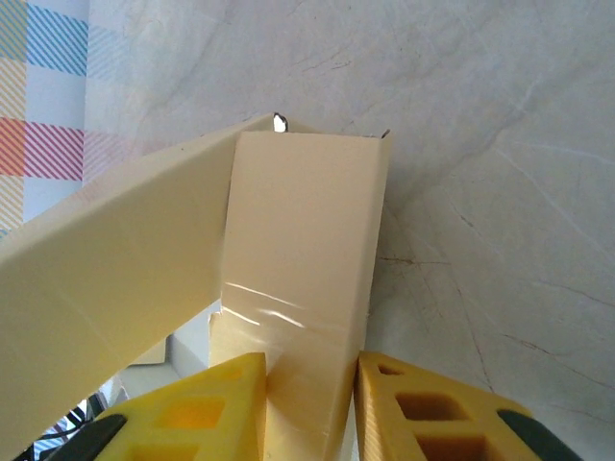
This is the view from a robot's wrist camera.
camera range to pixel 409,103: 124 mm
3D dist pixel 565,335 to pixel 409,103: 81 mm
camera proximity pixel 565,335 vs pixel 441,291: pixel 565,335
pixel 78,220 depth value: 80 mm
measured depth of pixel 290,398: 89 mm
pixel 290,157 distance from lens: 91 mm
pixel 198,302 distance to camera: 105 mm
